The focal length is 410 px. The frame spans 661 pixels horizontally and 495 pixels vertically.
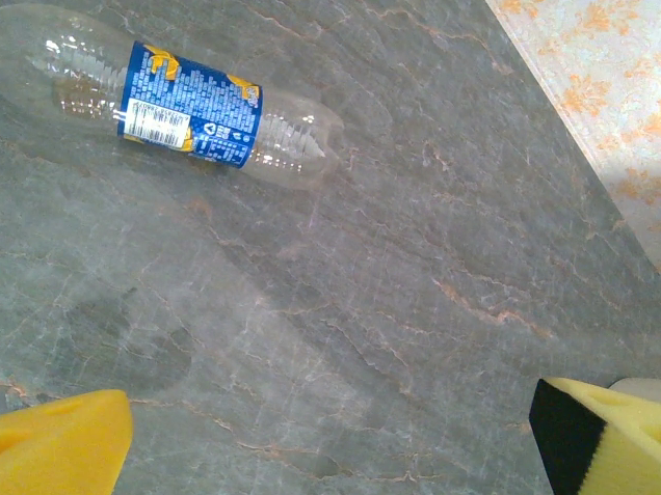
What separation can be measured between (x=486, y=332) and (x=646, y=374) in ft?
0.995

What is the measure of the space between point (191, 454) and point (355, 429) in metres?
0.125

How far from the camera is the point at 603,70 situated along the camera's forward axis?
18.26 inches

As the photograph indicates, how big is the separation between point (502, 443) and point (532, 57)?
0.441 meters

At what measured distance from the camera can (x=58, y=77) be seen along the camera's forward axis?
0.215 m

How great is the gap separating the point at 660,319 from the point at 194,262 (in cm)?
63.6

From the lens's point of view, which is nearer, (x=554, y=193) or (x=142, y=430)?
(x=142, y=430)

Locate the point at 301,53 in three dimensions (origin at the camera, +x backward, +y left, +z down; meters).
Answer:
(-0.347, 0.024, -0.165)

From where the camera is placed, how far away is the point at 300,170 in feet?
0.926

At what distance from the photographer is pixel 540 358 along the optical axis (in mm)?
439

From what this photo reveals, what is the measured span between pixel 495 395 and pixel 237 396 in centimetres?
25.8

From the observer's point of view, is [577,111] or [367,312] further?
[577,111]

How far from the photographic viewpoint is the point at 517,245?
0.447m

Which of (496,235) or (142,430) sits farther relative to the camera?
(496,235)

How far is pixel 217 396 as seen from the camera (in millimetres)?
273

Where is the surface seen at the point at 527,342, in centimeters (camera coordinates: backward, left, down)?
(-43.3, -20.9, 10.1)

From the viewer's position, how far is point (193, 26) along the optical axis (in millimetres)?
303

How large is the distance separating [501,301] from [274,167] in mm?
282

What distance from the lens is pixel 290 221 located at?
1.046ft

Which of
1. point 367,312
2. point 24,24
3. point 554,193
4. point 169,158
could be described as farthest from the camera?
point 554,193

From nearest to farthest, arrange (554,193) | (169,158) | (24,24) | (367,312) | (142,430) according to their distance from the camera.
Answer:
(24,24)
(142,430)
(169,158)
(367,312)
(554,193)

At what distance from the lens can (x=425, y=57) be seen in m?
0.420

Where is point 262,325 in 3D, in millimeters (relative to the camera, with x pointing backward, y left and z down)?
(-296, 49, 57)
